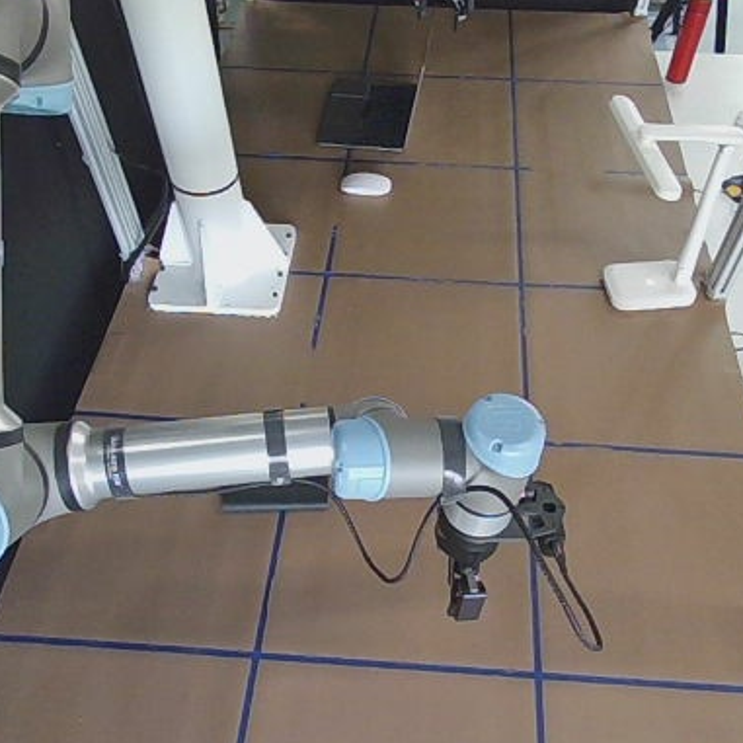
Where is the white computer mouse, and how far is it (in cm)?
(365, 184), 163.0 cm
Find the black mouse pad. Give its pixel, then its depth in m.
(272, 496), 1.151 m
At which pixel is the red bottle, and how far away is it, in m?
(693, 26), 1.998 m
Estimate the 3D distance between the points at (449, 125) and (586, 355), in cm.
80.4
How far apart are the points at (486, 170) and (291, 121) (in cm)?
51.1
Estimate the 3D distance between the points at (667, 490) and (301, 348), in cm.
70.0
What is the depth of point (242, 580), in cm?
108.9
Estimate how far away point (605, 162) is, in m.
1.708
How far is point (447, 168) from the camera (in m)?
1.695
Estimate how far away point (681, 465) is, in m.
1.216
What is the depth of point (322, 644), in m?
1.032
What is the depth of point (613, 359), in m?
1.351
